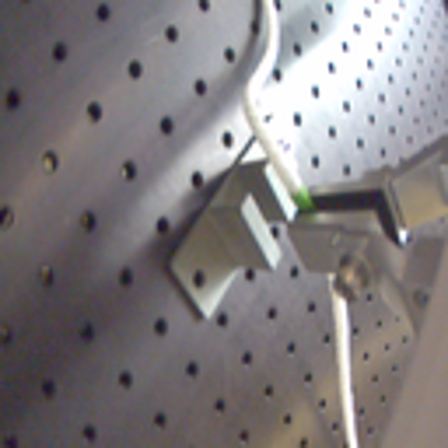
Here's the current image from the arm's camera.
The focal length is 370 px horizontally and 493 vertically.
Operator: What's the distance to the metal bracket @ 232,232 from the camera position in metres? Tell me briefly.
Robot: The metal bracket @ 232,232 sits 0.171 metres from the camera.
